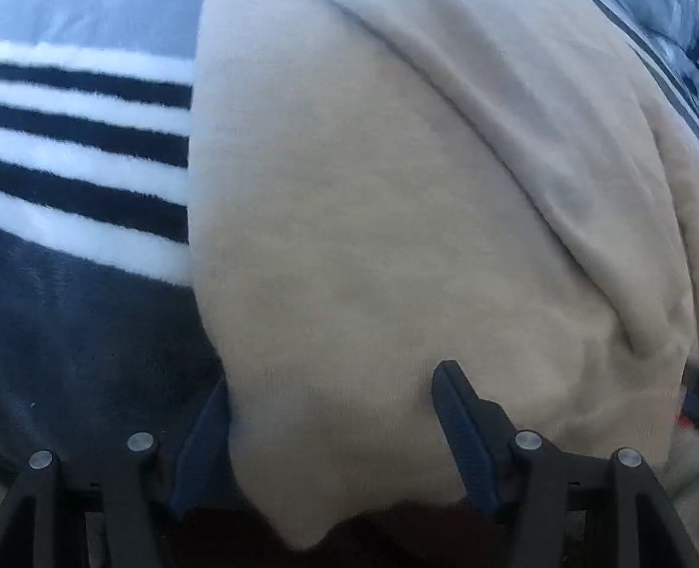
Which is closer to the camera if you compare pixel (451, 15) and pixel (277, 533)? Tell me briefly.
Pixel (277, 533), it seems.

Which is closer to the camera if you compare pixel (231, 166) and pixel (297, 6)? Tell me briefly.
Pixel (231, 166), it seems.

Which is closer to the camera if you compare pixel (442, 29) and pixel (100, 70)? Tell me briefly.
Pixel (100, 70), it seems.

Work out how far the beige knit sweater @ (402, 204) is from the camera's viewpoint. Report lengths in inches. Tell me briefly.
Roughly 5.7 in from the viewpoint.

